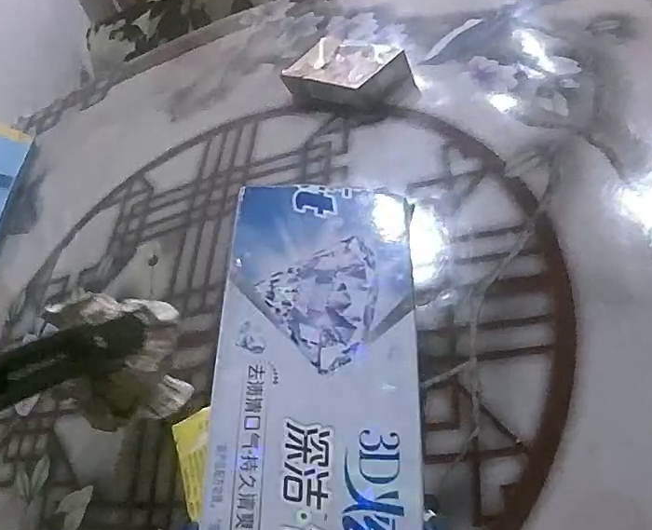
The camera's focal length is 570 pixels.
Depth of the point at (356,290) from the viewer?
About 13.5 cm

Which of the point at (284,204) and the long silver-blue toothpaste box at pixel (316,473) is at the greater distance from the camera?
The point at (284,204)

In this image, which is closer: the point at (641,7) or the point at (116,419)?
The point at (116,419)

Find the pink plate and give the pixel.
There isn't a pink plate in this view.

Where in the image can you see the paper ball?
(129,380)

